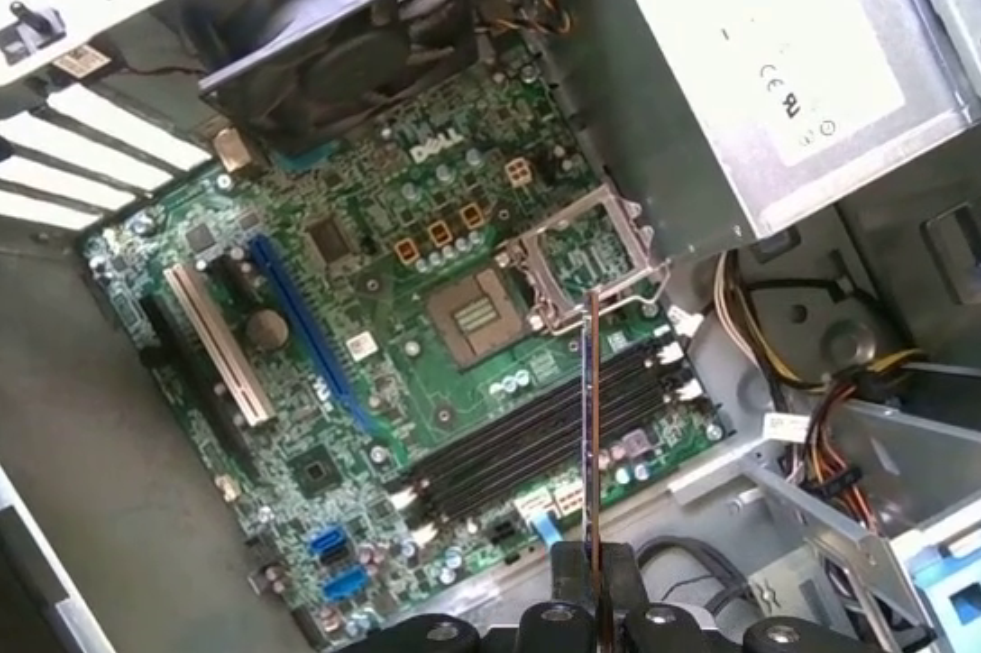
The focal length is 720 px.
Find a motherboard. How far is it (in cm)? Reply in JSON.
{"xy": [350, 318], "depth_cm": 36.1}
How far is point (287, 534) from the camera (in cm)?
36.8
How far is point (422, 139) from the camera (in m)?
0.355
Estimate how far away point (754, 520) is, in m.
0.392
